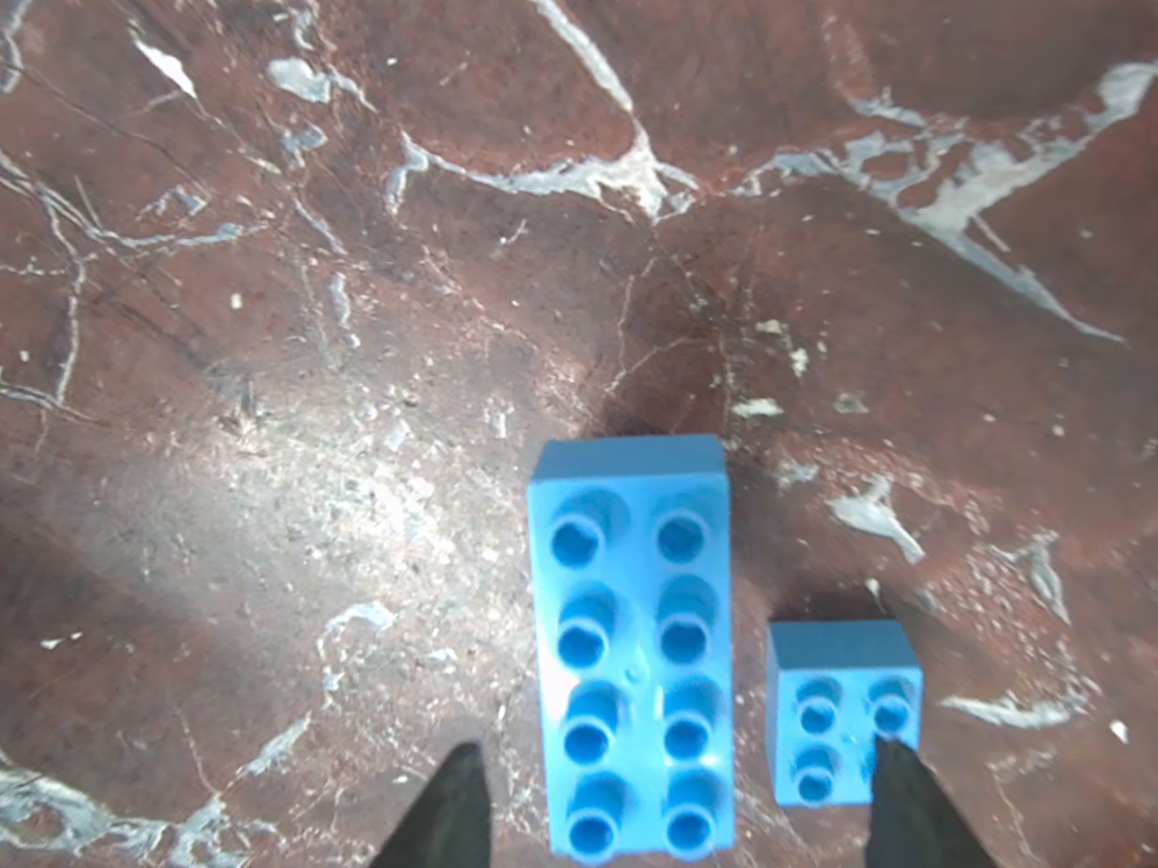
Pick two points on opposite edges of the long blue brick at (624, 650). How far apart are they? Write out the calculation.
True span ≈ 3.0 cm
Opposite edges: (537, 654), (728, 647)
Apparent span = √((728 - 537)² + (654 - 647)²) = 191 px
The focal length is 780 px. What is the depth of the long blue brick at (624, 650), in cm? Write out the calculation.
Depth = focal length · true span / apparent span = 780 · 3.0 / 191 = 12.3 cm
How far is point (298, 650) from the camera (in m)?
0.189
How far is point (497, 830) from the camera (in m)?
0.200
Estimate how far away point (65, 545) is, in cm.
18.3
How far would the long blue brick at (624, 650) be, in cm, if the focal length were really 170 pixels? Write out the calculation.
Depth = focal length · true span / apparent span = 170 · 3.0 / 191 = 2.7 cm
